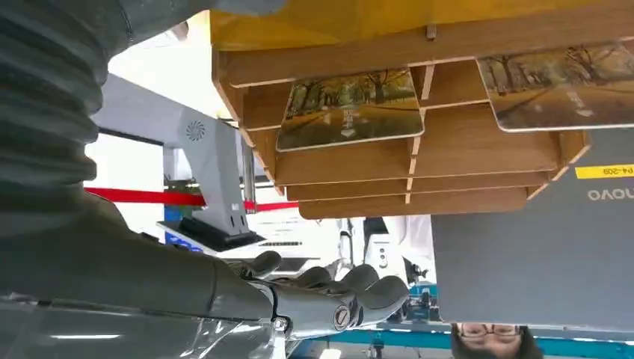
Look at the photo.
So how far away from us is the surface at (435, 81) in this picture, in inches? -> 7.1 inches
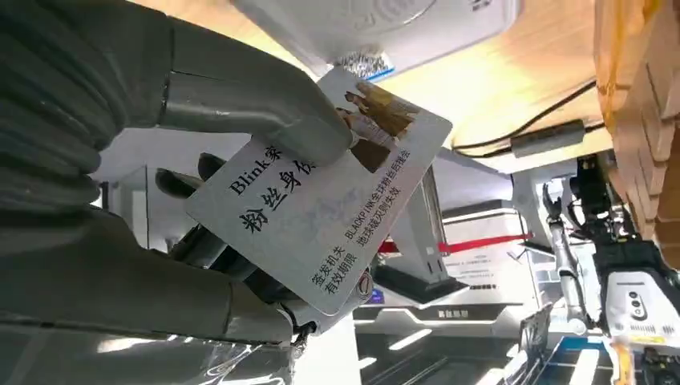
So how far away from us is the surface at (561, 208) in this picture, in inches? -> 79.1 inches
